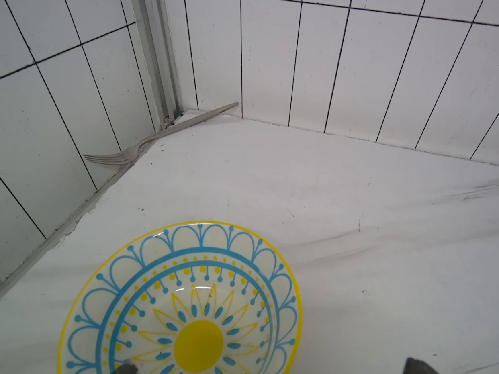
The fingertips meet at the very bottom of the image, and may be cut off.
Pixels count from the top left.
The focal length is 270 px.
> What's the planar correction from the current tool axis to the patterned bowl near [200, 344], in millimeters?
Left 39 millimeters; down 63 millimeters.
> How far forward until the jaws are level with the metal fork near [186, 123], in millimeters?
Approx. 335 millimeters.
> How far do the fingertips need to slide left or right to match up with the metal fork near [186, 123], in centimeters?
Left 10.3 centimeters.
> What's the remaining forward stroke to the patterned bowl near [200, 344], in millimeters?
Approx. 62 millimeters.
